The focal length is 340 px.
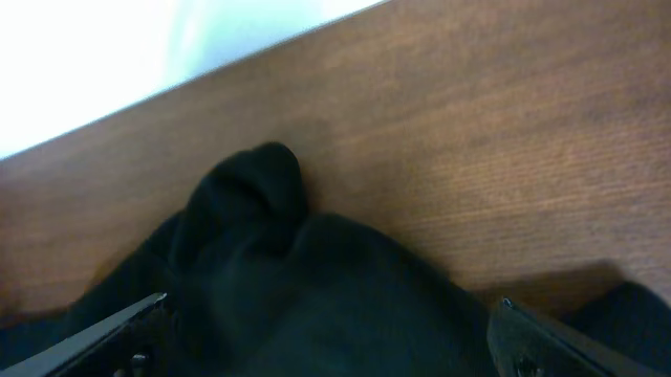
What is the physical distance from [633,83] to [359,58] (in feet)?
0.458

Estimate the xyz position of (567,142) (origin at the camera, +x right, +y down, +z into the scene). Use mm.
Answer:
(112, -21, 161)

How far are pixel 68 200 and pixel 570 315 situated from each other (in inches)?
15.44

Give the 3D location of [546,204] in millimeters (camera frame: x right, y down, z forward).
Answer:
(101, 8, 159)

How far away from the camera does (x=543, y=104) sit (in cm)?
16.8

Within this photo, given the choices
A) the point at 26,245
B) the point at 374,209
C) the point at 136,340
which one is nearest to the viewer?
the point at 136,340

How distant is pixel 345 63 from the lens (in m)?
0.219

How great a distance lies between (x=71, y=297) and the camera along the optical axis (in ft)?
0.946

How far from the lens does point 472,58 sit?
0.186m

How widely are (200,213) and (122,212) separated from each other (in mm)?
123

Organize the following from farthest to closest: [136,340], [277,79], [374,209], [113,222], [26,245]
[26,245] → [113,222] → [277,79] → [374,209] → [136,340]

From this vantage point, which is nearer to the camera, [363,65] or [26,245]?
[363,65]

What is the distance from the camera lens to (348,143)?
0.207 meters

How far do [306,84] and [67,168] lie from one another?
0.263 meters

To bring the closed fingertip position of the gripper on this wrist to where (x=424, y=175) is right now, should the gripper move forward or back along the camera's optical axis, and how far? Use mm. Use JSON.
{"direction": "forward", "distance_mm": 91}

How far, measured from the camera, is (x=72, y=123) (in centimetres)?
32.9

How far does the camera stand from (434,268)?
0.562 feet

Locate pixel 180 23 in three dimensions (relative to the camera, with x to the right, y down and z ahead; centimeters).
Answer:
(-11.0, -11.9, 24.5)

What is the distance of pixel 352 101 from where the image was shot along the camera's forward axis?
0.694 ft

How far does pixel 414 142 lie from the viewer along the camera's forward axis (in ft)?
0.626

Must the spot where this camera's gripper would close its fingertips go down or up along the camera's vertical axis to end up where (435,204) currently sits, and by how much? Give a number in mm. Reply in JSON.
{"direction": "up", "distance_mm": 26}

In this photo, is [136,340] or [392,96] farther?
[392,96]

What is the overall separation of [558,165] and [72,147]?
0.400 meters

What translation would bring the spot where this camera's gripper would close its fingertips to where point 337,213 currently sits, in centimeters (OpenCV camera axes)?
(0.3, -2.0, 10.8)

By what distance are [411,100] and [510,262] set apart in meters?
0.101

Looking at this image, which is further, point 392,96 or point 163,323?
point 392,96

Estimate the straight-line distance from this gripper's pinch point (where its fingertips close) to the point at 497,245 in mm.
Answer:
107
